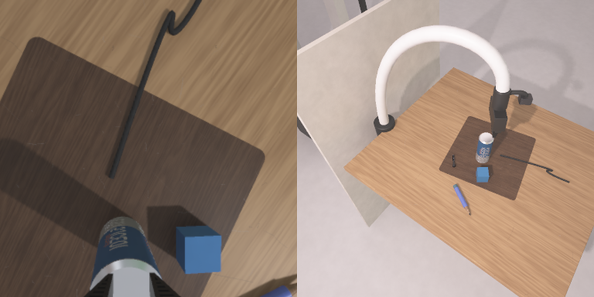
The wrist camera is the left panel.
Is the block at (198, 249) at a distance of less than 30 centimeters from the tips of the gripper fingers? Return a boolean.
True

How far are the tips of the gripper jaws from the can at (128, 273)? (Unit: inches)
0.7 inches, roughly.

